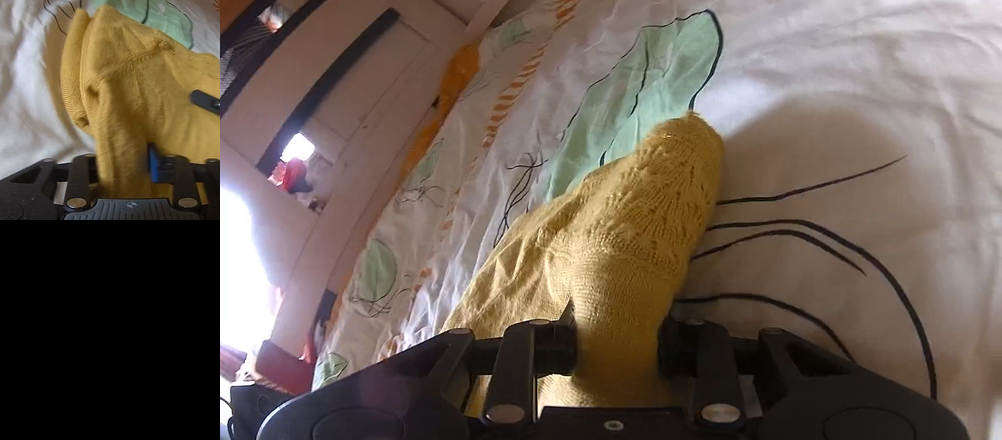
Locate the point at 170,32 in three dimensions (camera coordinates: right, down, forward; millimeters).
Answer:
(100, -131, 289)

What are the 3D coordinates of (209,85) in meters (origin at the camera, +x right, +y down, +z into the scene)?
(0.119, -0.029, 0.202)

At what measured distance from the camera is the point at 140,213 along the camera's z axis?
0.057 metres

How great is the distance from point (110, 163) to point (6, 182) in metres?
0.062

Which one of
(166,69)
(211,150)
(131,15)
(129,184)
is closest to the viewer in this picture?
(129,184)

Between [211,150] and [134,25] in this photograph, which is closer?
[211,150]

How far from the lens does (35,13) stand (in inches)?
6.98

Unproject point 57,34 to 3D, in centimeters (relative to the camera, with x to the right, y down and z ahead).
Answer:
(-5.6, -7.7, 18.1)

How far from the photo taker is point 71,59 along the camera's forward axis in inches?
6.04

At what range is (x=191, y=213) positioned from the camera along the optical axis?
0.173 feet

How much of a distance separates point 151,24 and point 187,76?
0.126 m

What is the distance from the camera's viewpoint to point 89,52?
5.82 inches

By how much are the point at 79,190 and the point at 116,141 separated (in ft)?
0.169

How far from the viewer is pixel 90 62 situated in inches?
5.54

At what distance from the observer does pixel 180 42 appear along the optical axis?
28.4cm

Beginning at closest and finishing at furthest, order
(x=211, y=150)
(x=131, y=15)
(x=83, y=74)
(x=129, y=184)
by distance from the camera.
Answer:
(x=129, y=184)
(x=83, y=74)
(x=211, y=150)
(x=131, y=15)

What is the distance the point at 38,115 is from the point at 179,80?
14.9 centimetres

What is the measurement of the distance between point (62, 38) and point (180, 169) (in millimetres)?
167

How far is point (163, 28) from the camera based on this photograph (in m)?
0.285

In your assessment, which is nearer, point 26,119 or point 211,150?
point 26,119

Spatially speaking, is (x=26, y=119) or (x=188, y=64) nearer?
(x=26, y=119)

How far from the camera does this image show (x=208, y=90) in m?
0.198

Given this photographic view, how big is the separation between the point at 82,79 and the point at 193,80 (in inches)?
5.32
